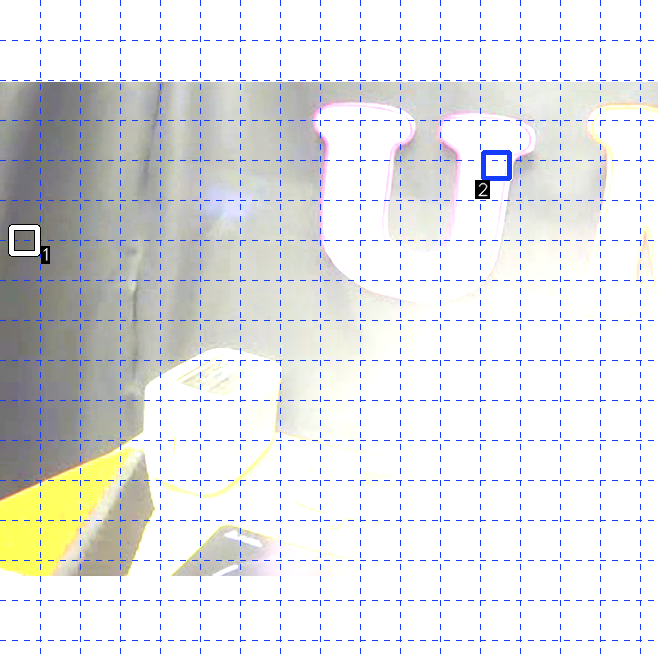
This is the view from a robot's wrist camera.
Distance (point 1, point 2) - 67.6 cm.
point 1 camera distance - 66.6 cm.
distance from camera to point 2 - 64.4 cm.
